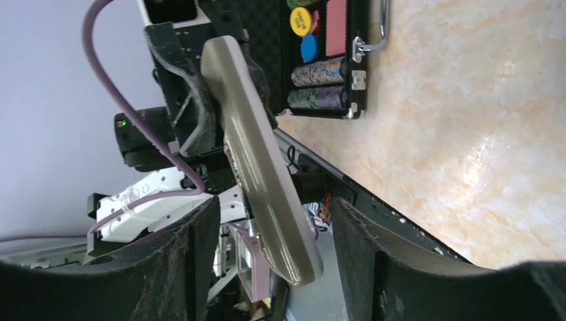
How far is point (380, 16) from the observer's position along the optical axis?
406mm

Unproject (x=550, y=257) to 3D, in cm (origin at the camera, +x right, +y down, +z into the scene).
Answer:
(24.8, 8.8, 26.5)

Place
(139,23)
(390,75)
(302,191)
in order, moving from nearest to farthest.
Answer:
(390,75) < (302,191) < (139,23)

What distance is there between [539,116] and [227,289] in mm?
3208

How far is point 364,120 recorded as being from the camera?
46.9 centimetres

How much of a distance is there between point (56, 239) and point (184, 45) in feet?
2.386

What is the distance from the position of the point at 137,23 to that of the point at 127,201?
397 mm

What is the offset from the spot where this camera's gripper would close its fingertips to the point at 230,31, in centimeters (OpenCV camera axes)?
(-3.6, -11.9, 6.8)

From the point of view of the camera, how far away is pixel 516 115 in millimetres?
278

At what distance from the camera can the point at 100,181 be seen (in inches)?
26.64

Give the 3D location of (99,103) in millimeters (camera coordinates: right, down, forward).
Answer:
(-396, -127, 616)

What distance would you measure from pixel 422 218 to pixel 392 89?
18.3cm

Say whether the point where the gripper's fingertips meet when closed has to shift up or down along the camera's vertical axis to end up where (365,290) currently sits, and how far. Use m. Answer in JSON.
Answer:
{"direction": "down", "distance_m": 0.019}

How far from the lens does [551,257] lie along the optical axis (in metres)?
0.264

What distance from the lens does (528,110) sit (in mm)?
268

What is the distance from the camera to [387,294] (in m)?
0.070

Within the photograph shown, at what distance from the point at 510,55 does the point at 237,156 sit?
0.295 meters

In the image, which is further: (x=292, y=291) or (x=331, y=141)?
(x=292, y=291)

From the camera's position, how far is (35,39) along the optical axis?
0.536 meters

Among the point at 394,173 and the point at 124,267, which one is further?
the point at 394,173

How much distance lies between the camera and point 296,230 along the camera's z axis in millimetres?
127

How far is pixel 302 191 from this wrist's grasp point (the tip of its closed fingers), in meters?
0.398

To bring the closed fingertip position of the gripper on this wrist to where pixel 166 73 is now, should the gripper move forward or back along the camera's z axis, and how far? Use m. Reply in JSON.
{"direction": "forward", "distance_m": 0.059}

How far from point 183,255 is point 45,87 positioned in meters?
0.677

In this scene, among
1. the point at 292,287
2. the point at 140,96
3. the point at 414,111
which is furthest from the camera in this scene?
the point at 292,287

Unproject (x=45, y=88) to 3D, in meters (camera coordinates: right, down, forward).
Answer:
(-0.475, -0.147, 0.569)

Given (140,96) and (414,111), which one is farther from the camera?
(140,96)
